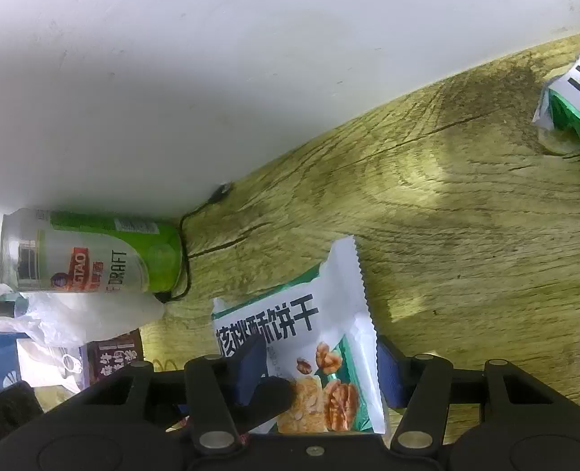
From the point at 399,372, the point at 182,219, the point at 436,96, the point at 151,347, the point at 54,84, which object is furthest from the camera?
the point at 151,347

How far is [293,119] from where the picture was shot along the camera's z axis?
185 millimetres

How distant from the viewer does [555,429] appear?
0.044 metres

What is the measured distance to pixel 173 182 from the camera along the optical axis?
23.5cm

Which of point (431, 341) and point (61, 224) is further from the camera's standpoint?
point (61, 224)

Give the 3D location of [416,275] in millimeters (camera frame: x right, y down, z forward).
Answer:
(59, 18, 153)

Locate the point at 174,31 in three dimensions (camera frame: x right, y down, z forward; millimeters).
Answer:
(-45, -79, 109)

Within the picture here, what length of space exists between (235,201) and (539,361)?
0.723ft

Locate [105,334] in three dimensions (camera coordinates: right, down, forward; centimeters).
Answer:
(-17.3, 8.8, 27.5)

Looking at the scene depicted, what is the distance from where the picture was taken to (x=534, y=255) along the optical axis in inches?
4.54

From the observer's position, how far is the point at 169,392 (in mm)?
80

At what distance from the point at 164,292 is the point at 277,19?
257 millimetres

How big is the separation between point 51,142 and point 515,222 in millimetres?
235

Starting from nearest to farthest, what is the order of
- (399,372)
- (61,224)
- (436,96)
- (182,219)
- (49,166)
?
1. (399,372)
2. (436,96)
3. (49,166)
4. (61,224)
5. (182,219)

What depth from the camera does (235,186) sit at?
0.256m

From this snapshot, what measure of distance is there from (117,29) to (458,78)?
155 millimetres

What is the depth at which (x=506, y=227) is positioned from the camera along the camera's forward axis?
0.125 m

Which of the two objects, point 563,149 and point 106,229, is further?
point 106,229

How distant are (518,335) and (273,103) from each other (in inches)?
6.31

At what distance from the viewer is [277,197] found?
224 millimetres

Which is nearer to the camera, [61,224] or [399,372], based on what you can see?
[399,372]

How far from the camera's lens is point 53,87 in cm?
11.6

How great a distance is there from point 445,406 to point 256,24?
13.9cm
